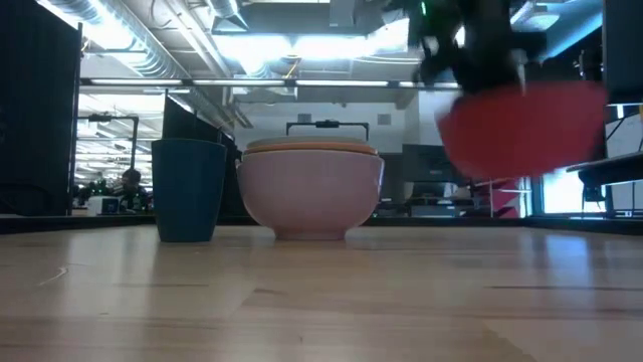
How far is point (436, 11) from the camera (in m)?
0.430
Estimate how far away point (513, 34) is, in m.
0.332
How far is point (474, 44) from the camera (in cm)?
40.6
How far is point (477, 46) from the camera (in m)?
0.357
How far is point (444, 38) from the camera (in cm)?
40.0
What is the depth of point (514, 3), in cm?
43.8
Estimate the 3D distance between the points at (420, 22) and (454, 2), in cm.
4.7
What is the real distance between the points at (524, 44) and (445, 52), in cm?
8.8
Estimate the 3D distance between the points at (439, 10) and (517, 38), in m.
0.135
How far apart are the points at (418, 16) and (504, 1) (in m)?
0.106
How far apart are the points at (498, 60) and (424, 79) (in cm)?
9.4
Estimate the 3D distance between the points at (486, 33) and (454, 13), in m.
0.109
